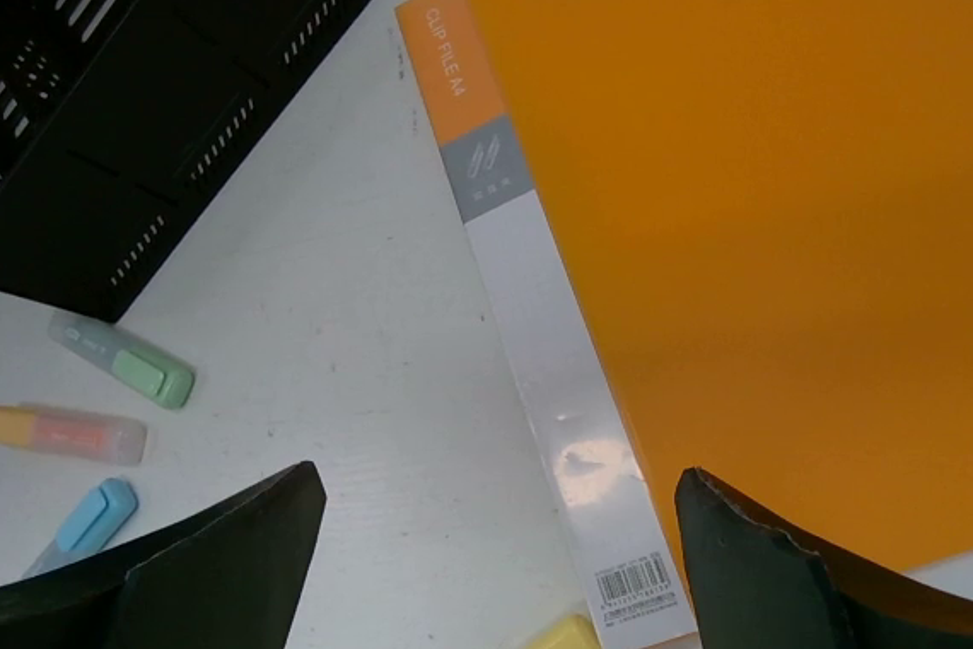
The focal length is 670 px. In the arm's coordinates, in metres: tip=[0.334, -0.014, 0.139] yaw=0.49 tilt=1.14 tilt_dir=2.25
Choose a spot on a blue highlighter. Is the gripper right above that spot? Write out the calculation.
Blue highlighter: pixel (103, 511)
Where the gripper would land: (622, 513)
Error right in the image ~ -0.280 m
Error up in the image ~ 0.004 m
Image right, in the arm's axes = (cos(yaw), sin(yaw)) = (cos(0.49), sin(0.49)) = (0.882, 0.471)
Image up, in the arm's axes = (-sin(yaw), cos(yaw)) = (-0.471, 0.882)
Move = error right * image right + error up * image up = -0.280 * (0.882, 0.471) + 0.004 * (-0.471, 0.882) = (-0.249, -0.128) m
New position = tip + move = (0.334, -0.014) + (-0.249, -0.128) = (0.085, -0.142) m
Distance to move = sqrt((-0.249)**2 + (-0.128)**2) = 0.280 m
Lined up (within 0.02 m)? 0.280 >= 0.02, so no
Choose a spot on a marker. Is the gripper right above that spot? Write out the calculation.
Marker: pixel (134, 361)
Where the gripper would land: (622, 513)
Error right in the image ~ -0.266 m
Error up in the image ~ 0.084 m
Image right, in the arm's axes = (cos(yaw), sin(yaw)) = (cos(0.49), sin(0.49)) = (0.882, 0.471)
Image up, in the arm's axes = (-sin(yaw), cos(yaw)) = (-0.471, 0.882)
Move = error right * image right + error up * image up = -0.266 * (0.882, 0.471) + 0.084 * (-0.471, 0.882) = (-0.274, -0.051) m
New position = tip + move = (0.334, -0.014) + (-0.274, -0.051) = (0.060, -0.065) m
Distance to move = sqrt((-0.274)**2 + (-0.051)**2) = 0.279 m
Lined up (within 0.02 m)? 0.279 >= 0.02, so no
